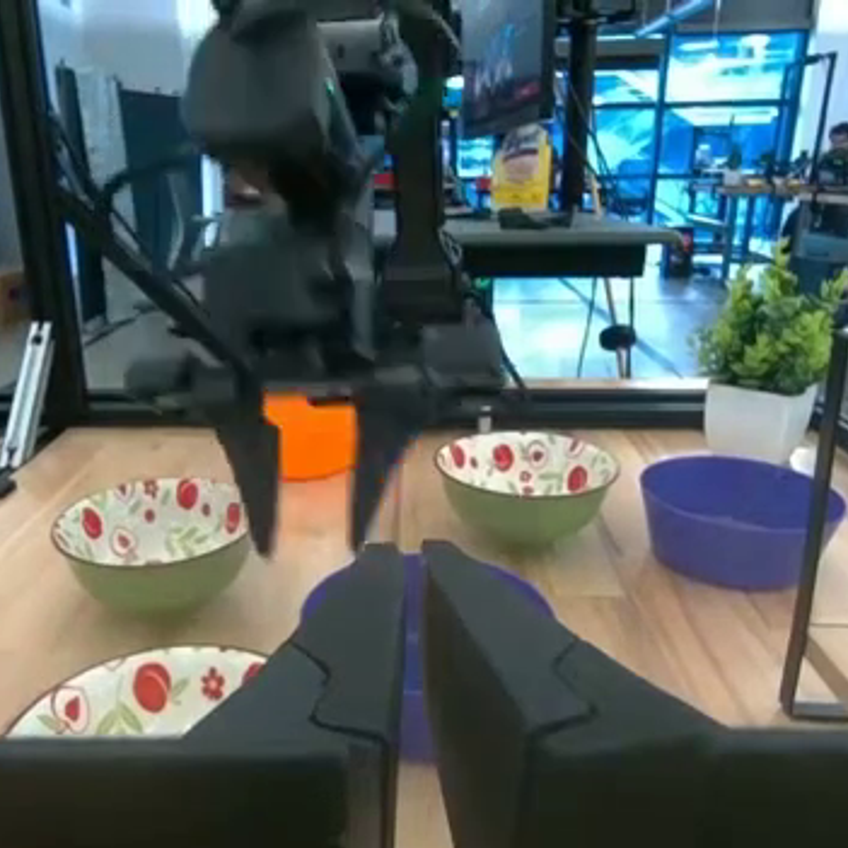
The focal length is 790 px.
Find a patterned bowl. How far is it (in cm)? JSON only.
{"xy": [552, 472], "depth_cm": 55.1}
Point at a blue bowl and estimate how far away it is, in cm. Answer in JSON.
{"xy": [740, 486], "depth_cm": 52.4}
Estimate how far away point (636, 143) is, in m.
4.08
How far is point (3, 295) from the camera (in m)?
4.07
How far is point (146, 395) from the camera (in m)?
0.37
